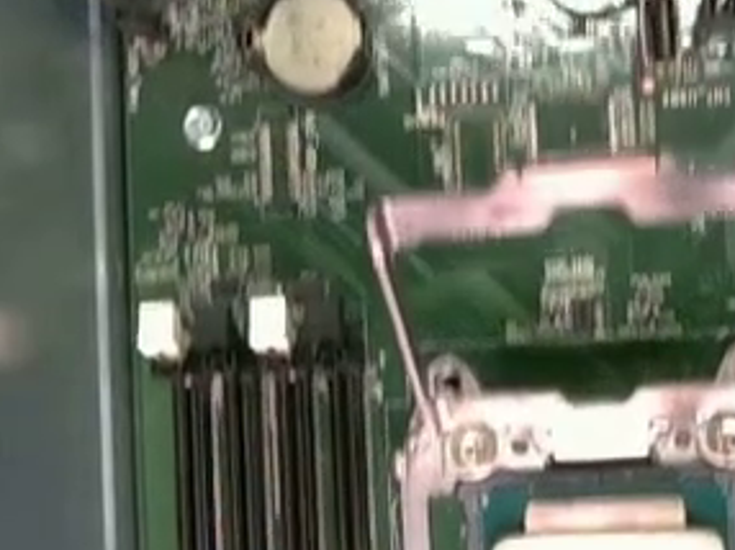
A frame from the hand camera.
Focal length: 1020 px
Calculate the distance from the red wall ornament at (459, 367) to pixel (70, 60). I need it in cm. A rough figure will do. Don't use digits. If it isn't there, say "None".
None
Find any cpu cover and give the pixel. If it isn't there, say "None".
(592, 204)
